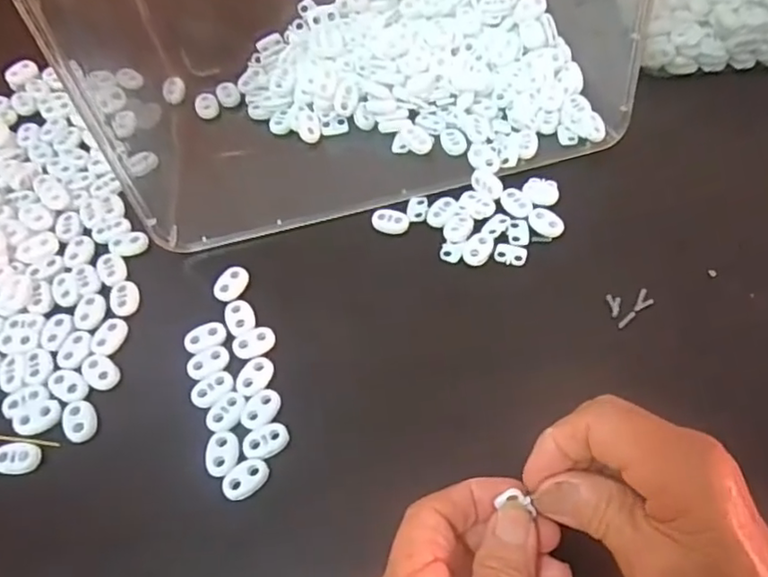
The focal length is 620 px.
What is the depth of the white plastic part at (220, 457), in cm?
30.4
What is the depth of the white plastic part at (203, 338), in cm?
33.6
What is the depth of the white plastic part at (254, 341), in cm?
33.4
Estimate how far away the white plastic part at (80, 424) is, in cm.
31.7
